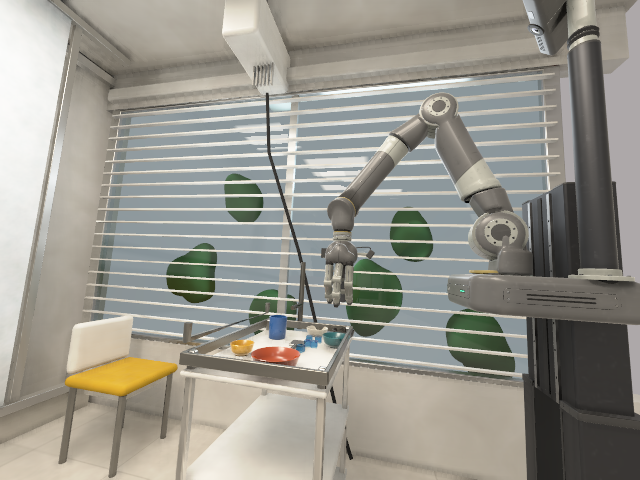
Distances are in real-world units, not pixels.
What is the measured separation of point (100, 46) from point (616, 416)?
11.512 ft

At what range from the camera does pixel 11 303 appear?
67.06 inches

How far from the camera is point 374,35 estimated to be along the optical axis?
2066 millimetres

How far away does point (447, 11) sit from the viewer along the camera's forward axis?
1851 millimetres

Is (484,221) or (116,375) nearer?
(484,221)

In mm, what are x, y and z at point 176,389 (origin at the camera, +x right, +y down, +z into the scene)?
(-1111, 1157, 2089)

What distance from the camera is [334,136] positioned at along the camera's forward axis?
2.028 metres

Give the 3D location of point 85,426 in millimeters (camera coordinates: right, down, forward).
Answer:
(-1665, 1324, 1916)

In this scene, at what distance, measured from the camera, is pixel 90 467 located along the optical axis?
154.0 cm

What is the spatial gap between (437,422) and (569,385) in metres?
1.393

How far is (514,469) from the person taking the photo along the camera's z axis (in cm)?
156.8

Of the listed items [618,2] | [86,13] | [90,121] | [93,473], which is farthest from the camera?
[90,121]

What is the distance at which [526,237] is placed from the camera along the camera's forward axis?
0.648m

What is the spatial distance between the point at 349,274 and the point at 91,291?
2.676 meters

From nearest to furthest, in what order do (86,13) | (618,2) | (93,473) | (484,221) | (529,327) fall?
(484,221) < (529,327) < (93,473) < (618,2) < (86,13)

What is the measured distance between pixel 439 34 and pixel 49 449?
3814mm

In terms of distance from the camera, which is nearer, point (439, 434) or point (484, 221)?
point (484, 221)

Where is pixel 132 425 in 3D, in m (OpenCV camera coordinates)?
(-1.359, 1.345, 1.956)

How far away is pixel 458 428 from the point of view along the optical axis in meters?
1.654

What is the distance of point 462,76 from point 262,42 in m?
1.407

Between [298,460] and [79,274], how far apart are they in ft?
8.594

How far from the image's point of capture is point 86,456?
162.4 centimetres

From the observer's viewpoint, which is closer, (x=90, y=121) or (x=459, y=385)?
(x=459, y=385)
